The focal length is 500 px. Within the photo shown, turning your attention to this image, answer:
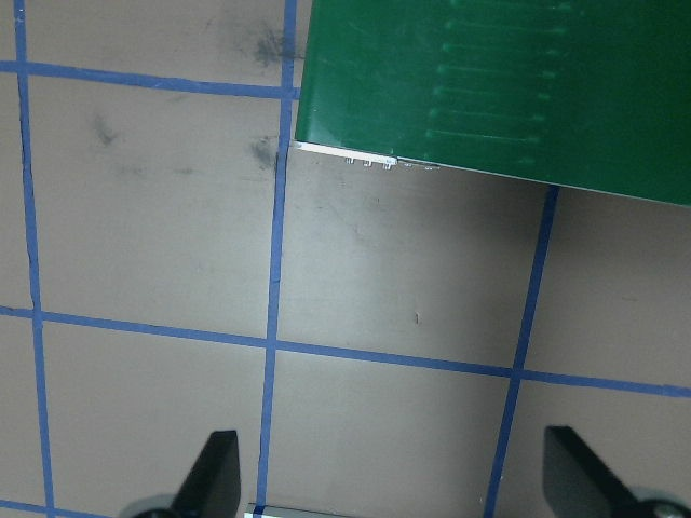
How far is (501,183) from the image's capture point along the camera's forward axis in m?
0.441

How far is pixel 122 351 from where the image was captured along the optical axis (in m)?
0.510

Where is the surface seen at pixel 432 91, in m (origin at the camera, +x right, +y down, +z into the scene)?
(0.059, -0.121, 0.360)

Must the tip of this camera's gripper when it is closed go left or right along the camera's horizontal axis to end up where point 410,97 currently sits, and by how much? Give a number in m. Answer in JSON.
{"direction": "right", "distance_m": 0.032}

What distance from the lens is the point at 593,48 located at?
1.144 feet

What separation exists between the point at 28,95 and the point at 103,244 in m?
0.149

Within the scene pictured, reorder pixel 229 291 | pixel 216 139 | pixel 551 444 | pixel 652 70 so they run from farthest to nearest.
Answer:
pixel 229 291, pixel 216 139, pixel 652 70, pixel 551 444

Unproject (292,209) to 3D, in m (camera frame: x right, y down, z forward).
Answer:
(-0.054, -0.045, 0.462)

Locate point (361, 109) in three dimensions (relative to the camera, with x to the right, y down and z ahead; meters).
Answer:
(0.008, -0.109, 0.367)

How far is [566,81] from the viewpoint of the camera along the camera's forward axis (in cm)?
35.3

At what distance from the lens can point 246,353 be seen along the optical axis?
500 millimetres

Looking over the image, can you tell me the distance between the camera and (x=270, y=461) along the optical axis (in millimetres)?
528

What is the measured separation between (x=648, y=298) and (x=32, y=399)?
2.060ft

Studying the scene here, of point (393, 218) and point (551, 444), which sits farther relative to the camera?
point (393, 218)

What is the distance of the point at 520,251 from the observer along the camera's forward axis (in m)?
0.455

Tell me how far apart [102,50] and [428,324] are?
0.386 meters

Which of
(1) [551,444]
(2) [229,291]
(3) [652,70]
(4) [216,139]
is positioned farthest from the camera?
(2) [229,291]

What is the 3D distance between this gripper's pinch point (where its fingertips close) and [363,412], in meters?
0.359

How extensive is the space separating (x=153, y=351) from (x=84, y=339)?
73mm

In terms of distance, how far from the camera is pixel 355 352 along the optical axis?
1.611 ft

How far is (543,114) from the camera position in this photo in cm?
35.7

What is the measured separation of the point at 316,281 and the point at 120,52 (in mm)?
269

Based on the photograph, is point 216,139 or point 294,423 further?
point 294,423

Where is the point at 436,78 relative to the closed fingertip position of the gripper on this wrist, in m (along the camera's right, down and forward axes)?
(0.050, -0.188, 0.198)

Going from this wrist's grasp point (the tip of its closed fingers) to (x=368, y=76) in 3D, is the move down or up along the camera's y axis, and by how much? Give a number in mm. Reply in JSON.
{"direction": "up", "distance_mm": 191}

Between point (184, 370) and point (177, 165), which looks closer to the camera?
point (177, 165)

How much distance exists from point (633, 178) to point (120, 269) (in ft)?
1.487
